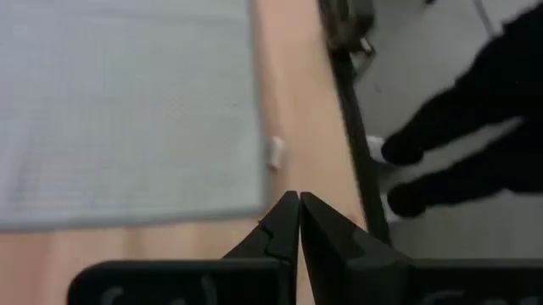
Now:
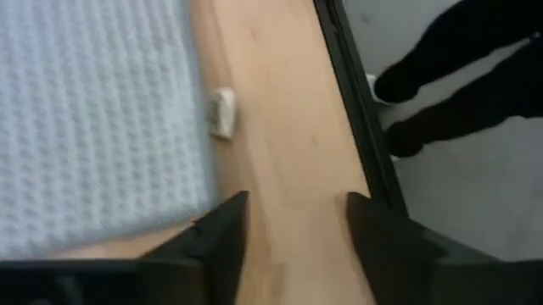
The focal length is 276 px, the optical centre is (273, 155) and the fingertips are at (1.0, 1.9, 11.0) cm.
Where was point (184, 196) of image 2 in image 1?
[247, 198]
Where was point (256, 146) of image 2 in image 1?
[293, 179]
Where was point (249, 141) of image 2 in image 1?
[289, 174]
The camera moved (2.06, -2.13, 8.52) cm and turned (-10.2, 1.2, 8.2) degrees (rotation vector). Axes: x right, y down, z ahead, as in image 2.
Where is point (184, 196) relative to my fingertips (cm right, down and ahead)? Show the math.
Same point in image 1: (247, 198)
Lens distortion: small
With the camera's turn undone = (247, 198) rotated by (10.2, -1.2, -8.2) degrees = (244, 152)
Disparity in x = 244 - 184 = 60 px
Pixels from centre = 244 - 273 = -29 px
Depth = (focal length · move right - pixels from centre · move ahead) / disparity = (276 · 2.06 - (-29) · 8.52) / 60 = (568.56 - (-247.08)) / 60 = 815.64 / 60 = 13.6 cm
Right of the camera = (x - centre x) · depth / focal length = (184 - 273) · 13.6 / 276 = -4.4 cm
Down from the camera = (y - centre y) · depth / focal length = (196 - 155) · 13.6 / 276 = 2.0 cm
From the fingertips = (right, down, depth) - fingertips = (-4.4, 2.0, 13.6) - (1.0, 1.9, 11.0) = (-5.4, 0.1, 2.6) cm
Would the fingertips close on that exact spot? no
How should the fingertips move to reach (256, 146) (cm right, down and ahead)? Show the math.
Same point in image 1: (293, 179)
Lens distortion: small
With the camera's turn undone = (293, 179) rotated by (10.2, -1.2, -8.2) degrees = (287, 127)
Disparity in x = 287 - 256 = 31 px
Pixels from centre = 287 - 273 = 14 px
Depth = (focal length · move right - pixels from centre · move ahead) / disparity = (276 · 2.06 - 14 · 8.52) / 31 = (568.56 - 119.28) / 31 = 449.28 / 31 = 14.5 cm
Right of the camera = (x - centre x) · depth / focal length = (256 - 273) · 14.5 / 276 = -0.9 cm
Down from the camera = (y - centre y) · depth / focal length = (146 - 155) · 14.5 / 276 = -0.5 cm
From the fingertips = (right, down, depth) - fingertips = (-0.9, -0.5, 14.5) - (1.0, 1.9, 11.0) = (-1.9, -2.4, 3.5) cm
Would the fingertips close on that exact spot? no
